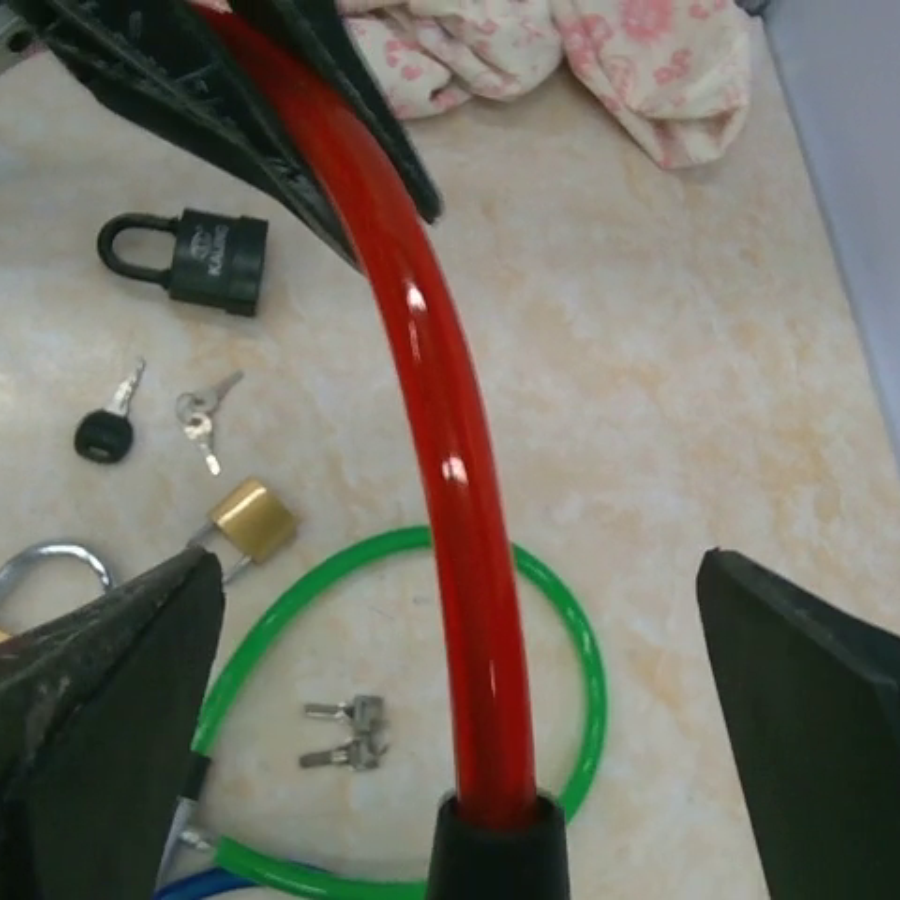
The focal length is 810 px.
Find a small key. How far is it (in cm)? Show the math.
Location: (360, 711)
Endpoints: (306, 715), (383, 715)
Apparent size = 383 - 306 = 77 px
True size ≈ 3.9 cm
Distance = focal length * true size / apparent size = 810 * 3.9 / 77 = 41.0 cm
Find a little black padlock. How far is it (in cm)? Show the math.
Location: (218, 254)
Endpoints: (98, 245), (262, 269)
Apparent size = sqrt((262 - 98)^2 + (269 - 245)^2) = 166 px
True size ≈ 8.8 cm
Distance = focal length * true size / apparent size = 810 * 8.8 / 166 = 42.9 cm
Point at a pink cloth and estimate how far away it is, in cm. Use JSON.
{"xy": [653, 51], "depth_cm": 60.1}
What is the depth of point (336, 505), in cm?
45.2
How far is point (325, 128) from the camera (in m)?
0.151
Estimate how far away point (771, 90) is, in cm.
71.7
